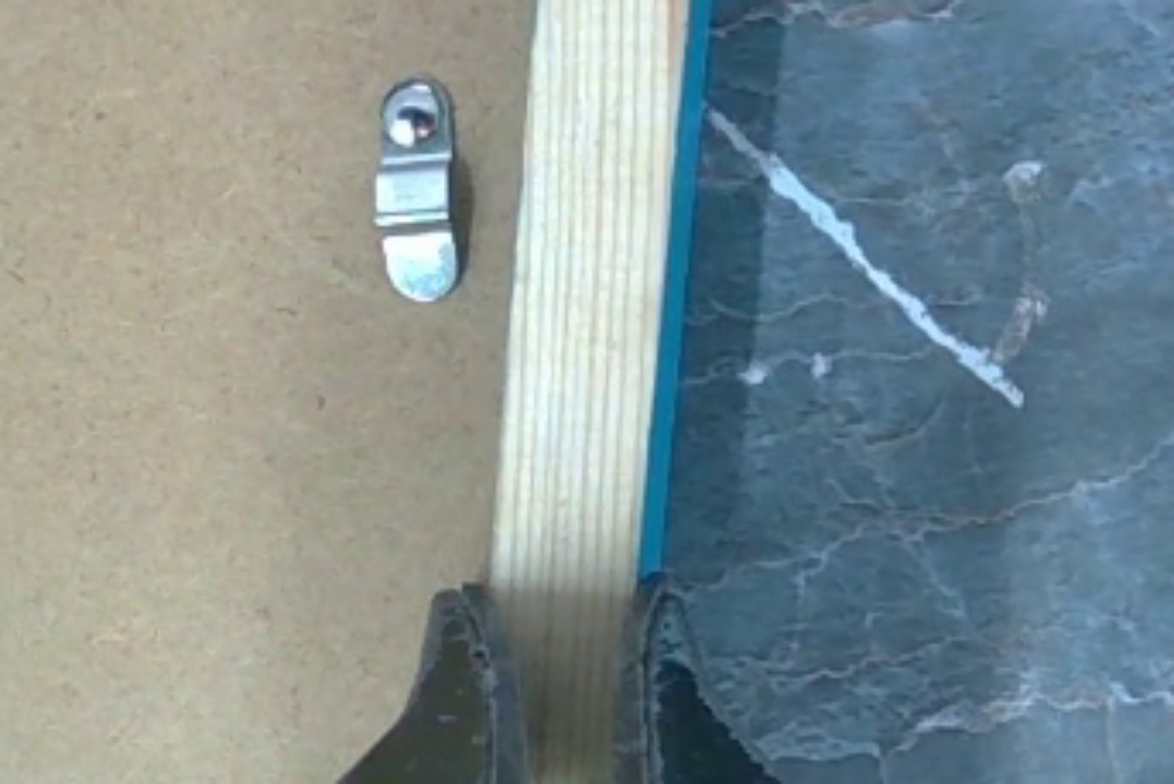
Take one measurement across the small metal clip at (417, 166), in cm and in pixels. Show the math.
True span ~ 2.3 cm
Opposite edges: (417, 80), (417, 299)
Span in pixels = 299 - 80 = 219 px
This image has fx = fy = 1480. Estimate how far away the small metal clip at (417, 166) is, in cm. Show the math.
Distance from the camera = focal length * true span / span in pixels = 1480 * 2.3 / 219 = 15.5 cm
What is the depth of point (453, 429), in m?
0.160
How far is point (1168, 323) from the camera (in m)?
0.152
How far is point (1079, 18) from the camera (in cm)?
15.2
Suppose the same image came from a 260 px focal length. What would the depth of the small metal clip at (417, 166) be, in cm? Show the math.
Distance from the camera = focal length * true span / span in pixels = 260 * 2.3 / 219 = 2.7 cm
